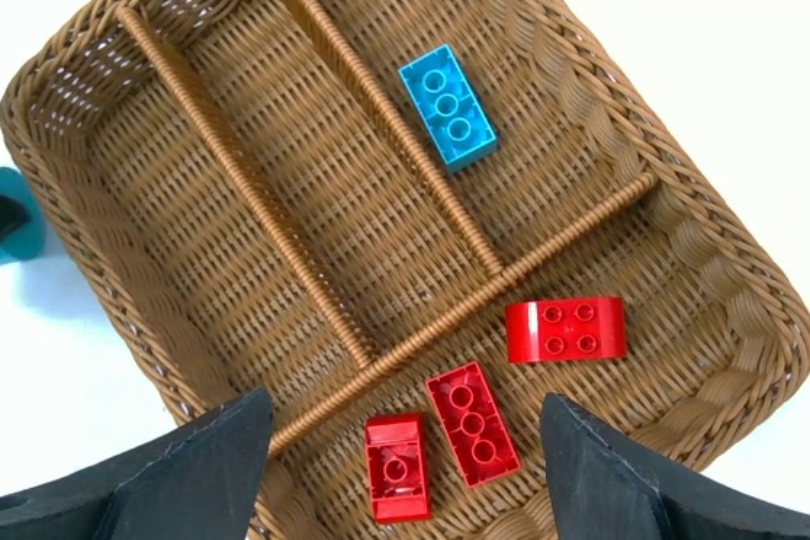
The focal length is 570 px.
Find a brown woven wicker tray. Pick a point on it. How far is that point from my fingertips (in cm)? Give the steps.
Where the fingertips would meet: pixel (403, 406), depth ≈ 14.9 cm
Brown woven wicker tray: pixel (761, 280), depth ≈ 26.8 cm
Forward = object depth - fingertip depth = 26.8 - 14.9 = 11.9 cm
Right of the fingertips ≈ 16.5 cm
Down from the fingertips ≈ -4.4 cm
Straight-line distance = sqrt(forward^2 + right^2 + down^2) = sqrt(11.9^2 + 16.5^2 + (-4.4)^2) = 20.8 cm
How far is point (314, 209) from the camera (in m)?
0.355
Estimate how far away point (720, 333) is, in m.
0.318
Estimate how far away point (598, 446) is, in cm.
10.3
